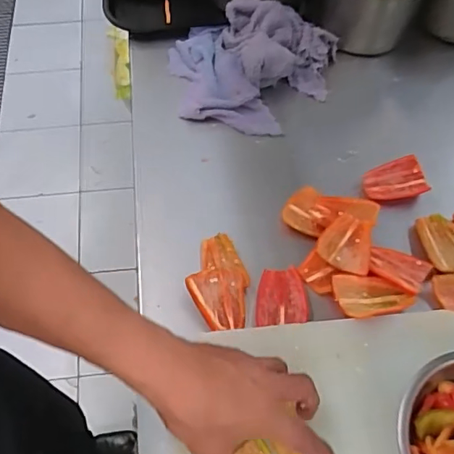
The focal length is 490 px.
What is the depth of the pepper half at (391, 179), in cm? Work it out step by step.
Edge pixels: (362, 194), (423, 171)
Actual span ≈ 8.0 cm
Span in the image = √((423 - 362)² + (194 - 171)²) = 65 px
Depth = focal length · actual span / span in the image = 490 · 8.0 / 65 = 60.3 cm
